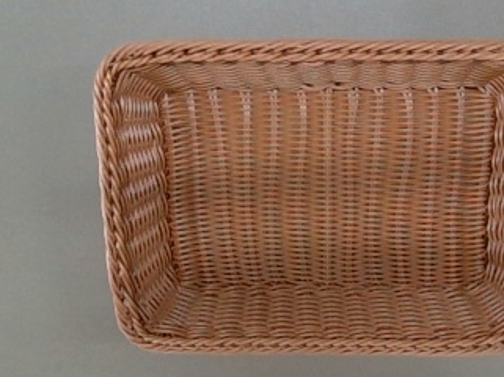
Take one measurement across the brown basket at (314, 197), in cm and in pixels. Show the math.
Physical span: about 23.8 cm
Edge pixels: (329, 41), (329, 352)
Span in the image = 352 - 41 = 311 px
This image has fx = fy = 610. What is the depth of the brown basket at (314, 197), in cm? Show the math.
Distance from the camera = focal length * physical span / span in the image = 610 * 23.8 / 311 = 46.7 cm
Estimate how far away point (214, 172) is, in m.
0.511
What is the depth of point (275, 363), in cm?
55.2
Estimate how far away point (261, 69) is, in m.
0.457
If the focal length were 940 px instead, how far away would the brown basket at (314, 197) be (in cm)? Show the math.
Distance from the camera = focal length * physical span / span in the image = 940 * 23.8 / 311 = 71.9 cm
